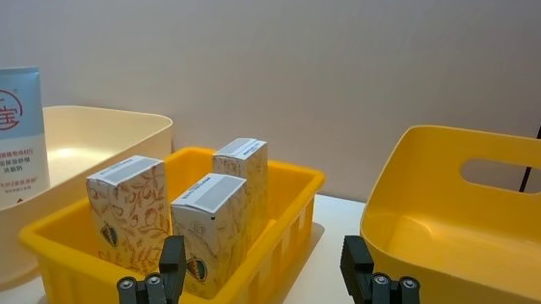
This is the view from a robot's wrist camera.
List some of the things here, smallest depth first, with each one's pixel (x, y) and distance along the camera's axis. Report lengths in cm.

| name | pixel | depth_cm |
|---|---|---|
| small patterned box | [211, 215] | 25.3 |
| small patterned box | [129, 207] | 30.8 |
| small patterned box | [247, 158] | 35.0 |

